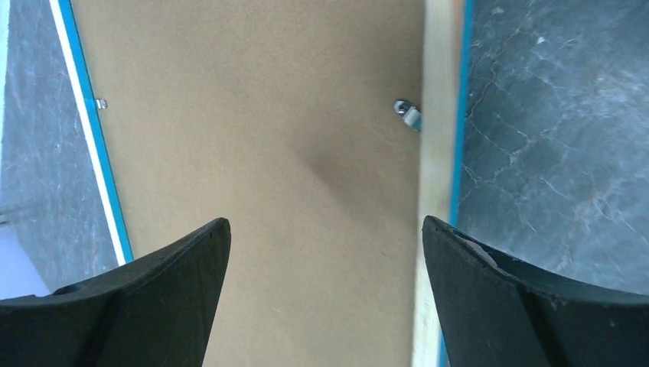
In camera coordinates, the spot at pixel (592, 180) has a depth of 15.2cm.
In camera coordinates, the spot at pixel (250, 74) has a depth of 23.5cm.
In camera coordinates, the spot at pixel (533, 63) has a depth of 15.4cm.
In camera coordinates, the spot at pixel (284, 258) has a depth of 25.9cm.
In camera coordinates, the spot at pixel (65, 186) has a depth of 44.9cm.
In camera coordinates, the spot at pixel (233, 25) has a depth of 23.4cm.
Along the camera's viewing axis, the spot at pixel (13, 167) is 53.6cm out.
A string stretched from the spot at pixel (65, 186) to the spot at pixel (592, 180) would measure 56.8cm.
